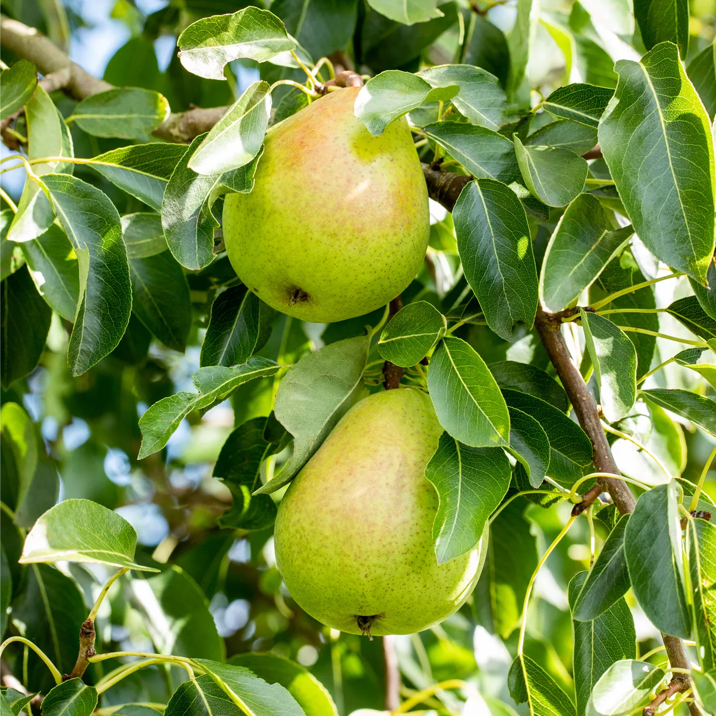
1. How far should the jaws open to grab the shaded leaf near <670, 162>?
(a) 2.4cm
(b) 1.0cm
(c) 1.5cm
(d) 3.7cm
d
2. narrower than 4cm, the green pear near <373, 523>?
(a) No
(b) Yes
a
